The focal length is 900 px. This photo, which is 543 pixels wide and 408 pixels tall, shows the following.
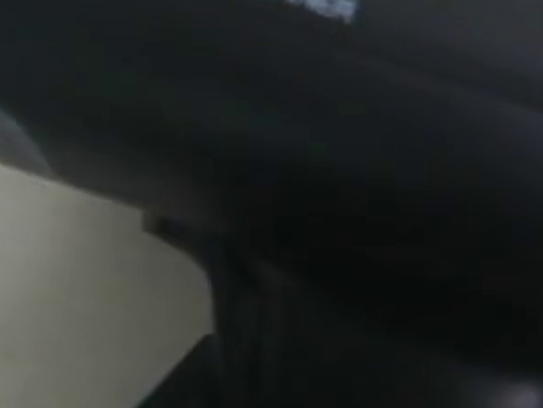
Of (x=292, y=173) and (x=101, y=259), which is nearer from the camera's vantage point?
(x=292, y=173)

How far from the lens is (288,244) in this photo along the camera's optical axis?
0.091 meters

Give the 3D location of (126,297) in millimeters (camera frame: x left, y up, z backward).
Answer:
(23, -15, -148)

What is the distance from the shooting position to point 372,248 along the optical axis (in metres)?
0.087

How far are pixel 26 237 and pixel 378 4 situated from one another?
0.292ft

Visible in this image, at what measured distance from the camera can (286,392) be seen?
0.096 meters

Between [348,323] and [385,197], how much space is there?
0.058ft

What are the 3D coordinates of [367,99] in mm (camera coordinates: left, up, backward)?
(-8, 9, -79)

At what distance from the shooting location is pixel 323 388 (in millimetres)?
95

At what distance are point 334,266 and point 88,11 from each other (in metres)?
0.034

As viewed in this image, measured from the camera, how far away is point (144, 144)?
0.087 m

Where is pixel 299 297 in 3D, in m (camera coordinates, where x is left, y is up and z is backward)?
(-0.003, -0.010, -0.095)

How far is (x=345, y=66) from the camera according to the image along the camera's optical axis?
7.9cm

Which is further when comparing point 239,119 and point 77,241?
point 77,241

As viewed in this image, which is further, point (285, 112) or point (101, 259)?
point (101, 259)

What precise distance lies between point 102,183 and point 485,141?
0.039m

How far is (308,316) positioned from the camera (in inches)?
3.73

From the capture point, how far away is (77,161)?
0.301ft

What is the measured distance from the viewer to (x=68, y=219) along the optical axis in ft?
0.495
